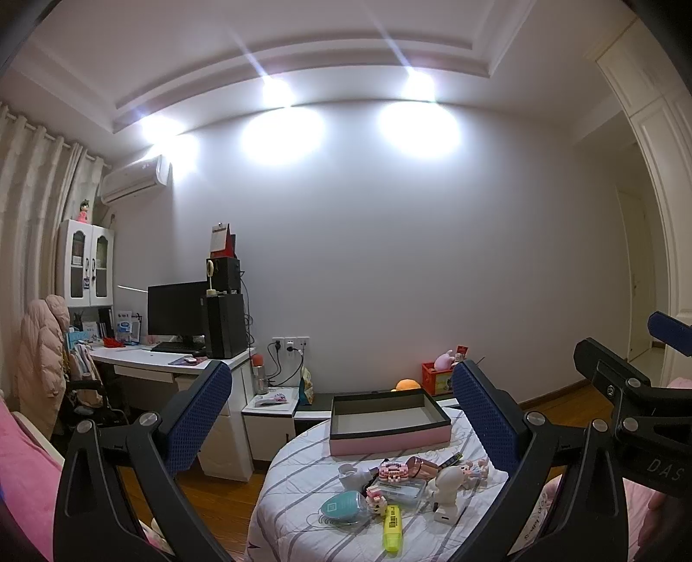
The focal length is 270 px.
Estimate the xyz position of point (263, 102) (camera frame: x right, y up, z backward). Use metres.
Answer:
(-0.584, 1.404, -1.645)

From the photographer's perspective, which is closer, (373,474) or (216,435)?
(373,474)

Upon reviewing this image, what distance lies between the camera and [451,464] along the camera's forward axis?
0.394 m

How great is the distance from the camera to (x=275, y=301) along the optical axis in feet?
5.501

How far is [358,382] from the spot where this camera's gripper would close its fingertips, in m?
1.628

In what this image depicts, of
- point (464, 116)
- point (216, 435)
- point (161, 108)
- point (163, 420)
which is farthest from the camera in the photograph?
point (464, 116)

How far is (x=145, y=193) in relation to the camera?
1.776m

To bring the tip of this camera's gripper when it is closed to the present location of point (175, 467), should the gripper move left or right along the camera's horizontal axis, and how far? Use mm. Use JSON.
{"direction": "left", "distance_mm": 52}

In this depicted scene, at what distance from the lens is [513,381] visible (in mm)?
1596

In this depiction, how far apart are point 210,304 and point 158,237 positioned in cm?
96.2

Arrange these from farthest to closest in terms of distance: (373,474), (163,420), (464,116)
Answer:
1. (464,116)
2. (373,474)
3. (163,420)

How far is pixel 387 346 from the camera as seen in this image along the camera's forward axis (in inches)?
64.65

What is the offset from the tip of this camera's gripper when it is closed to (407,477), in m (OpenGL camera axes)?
(0.115, -0.289, -0.220)

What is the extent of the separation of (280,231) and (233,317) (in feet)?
2.083

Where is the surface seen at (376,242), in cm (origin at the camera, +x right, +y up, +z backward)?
(23.8, 26.4, -167.0)

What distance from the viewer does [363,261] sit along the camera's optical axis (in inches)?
65.64

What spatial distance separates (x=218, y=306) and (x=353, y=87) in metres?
1.758

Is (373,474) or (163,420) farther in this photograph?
(373,474)

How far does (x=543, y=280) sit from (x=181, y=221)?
111.24 inches

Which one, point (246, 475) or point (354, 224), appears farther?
point (354, 224)

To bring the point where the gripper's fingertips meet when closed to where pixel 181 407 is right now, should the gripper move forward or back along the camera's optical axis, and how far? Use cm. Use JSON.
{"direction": "back", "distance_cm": 5.9}

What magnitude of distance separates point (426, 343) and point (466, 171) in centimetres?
126.1

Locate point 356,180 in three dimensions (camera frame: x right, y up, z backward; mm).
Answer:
(115, 693, -1692)

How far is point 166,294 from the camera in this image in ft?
5.067

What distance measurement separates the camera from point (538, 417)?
59 millimetres

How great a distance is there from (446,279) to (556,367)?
1.316m

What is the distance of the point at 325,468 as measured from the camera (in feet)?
1.459
